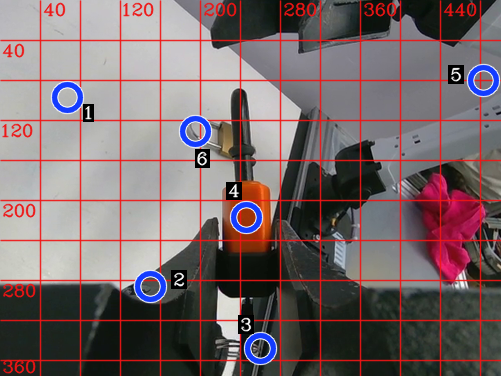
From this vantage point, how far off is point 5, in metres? 0.693 metres
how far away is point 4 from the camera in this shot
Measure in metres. 0.123 metres
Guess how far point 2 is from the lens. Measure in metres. 0.076 metres
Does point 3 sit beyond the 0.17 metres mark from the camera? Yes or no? Yes
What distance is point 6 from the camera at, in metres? 0.527 metres
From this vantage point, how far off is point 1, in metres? 0.415 metres
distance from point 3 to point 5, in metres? 0.711 metres
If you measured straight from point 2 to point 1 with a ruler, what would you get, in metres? 0.421 metres
